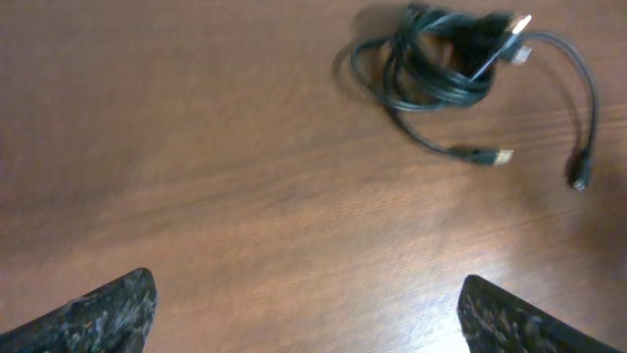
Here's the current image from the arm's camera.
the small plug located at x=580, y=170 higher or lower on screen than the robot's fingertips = higher
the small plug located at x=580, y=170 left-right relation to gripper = right
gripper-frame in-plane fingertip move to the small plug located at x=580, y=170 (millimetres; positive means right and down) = 274, 64
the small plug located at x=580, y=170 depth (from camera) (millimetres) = 324
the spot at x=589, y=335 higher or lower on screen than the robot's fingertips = lower
